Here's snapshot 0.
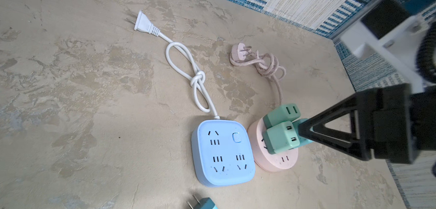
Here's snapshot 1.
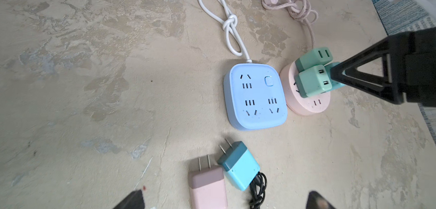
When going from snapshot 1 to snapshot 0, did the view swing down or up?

up

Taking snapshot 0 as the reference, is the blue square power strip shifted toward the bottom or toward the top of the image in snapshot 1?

toward the top

